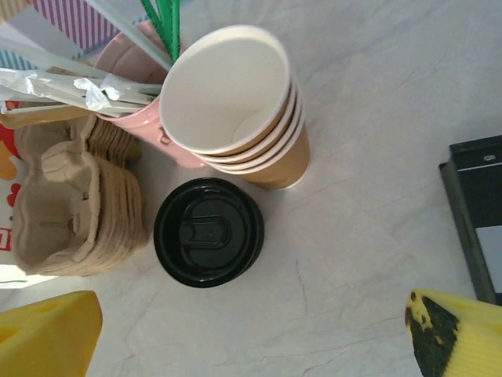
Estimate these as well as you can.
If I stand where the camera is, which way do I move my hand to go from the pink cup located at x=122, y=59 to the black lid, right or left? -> Right
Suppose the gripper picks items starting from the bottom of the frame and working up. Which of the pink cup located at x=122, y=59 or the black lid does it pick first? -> The black lid
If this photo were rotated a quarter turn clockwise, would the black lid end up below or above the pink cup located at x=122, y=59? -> Below
